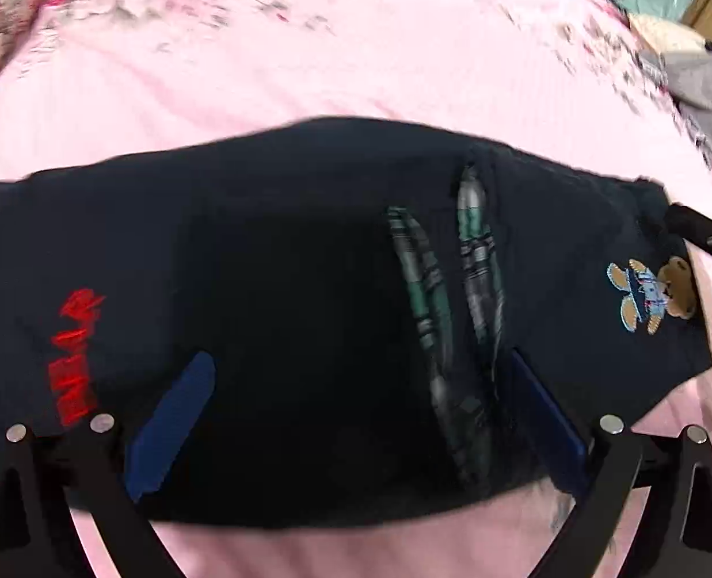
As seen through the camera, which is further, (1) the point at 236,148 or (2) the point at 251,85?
(2) the point at 251,85

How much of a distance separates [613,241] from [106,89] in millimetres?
320

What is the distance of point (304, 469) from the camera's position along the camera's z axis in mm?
113

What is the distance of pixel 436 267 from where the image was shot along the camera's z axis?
0.13m

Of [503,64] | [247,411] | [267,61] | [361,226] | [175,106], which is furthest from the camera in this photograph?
[503,64]

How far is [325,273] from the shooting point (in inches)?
5.16

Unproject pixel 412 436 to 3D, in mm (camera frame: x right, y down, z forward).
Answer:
(20, 53, 119)

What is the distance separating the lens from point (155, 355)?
11.5 centimetres

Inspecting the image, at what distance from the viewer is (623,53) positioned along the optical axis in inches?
12.89

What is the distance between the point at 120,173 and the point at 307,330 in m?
0.11

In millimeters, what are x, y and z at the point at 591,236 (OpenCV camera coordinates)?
(120, -23, 150)

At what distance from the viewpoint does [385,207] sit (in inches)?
5.50

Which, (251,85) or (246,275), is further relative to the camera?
(251,85)

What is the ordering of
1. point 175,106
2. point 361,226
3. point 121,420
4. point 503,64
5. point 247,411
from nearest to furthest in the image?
point 121,420
point 247,411
point 361,226
point 175,106
point 503,64

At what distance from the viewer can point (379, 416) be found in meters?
0.12

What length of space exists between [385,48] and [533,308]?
0.673 ft

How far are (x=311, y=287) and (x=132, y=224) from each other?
0.08 meters

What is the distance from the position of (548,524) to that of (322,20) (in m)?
0.34

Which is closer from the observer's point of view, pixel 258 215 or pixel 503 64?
pixel 258 215

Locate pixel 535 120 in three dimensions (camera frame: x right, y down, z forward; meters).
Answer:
(0.137, -0.124, 0.222)

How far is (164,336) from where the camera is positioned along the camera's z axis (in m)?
0.12

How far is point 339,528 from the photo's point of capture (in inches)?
4.36

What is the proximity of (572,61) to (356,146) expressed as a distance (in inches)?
12.89
